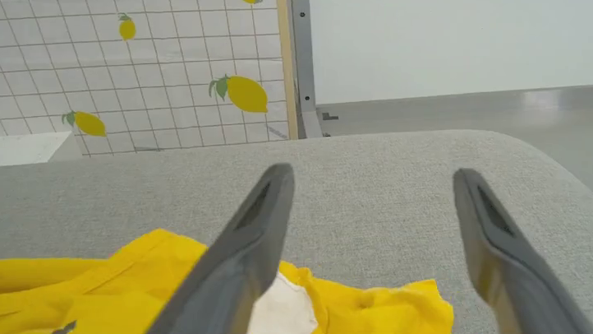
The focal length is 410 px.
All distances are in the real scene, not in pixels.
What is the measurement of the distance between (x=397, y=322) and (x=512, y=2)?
39.87 inches

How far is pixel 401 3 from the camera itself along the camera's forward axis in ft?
3.09

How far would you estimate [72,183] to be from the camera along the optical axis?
0.38 metres

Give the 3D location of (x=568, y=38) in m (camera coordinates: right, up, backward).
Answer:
(0.750, 0.355, -0.998)

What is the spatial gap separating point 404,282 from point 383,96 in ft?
2.91

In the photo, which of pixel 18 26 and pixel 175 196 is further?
pixel 18 26

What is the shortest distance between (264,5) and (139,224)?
1.860ft

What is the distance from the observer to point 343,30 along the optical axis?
976mm

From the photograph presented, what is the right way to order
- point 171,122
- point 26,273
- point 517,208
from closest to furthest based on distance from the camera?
1. point 26,273
2. point 517,208
3. point 171,122

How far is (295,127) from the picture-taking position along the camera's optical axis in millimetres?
917

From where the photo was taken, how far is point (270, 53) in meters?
0.82

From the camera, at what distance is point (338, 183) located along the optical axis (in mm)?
354

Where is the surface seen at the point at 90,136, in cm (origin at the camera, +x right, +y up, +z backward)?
(-43.2, 6.7, -91.8)

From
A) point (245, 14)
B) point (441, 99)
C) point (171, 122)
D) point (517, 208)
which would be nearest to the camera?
point (517, 208)

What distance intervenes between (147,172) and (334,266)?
0.20 metres

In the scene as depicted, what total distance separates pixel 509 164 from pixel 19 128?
0.94 m

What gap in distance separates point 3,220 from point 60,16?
0.57 metres

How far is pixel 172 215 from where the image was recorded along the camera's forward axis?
0.33 m

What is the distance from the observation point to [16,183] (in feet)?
1.27

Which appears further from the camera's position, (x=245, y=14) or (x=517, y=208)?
(x=245, y=14)

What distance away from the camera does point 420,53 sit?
101.5 cm

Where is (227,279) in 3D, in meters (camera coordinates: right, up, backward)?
(-0.012, -0.020, -0.076)

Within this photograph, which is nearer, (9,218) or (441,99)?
(9,218)
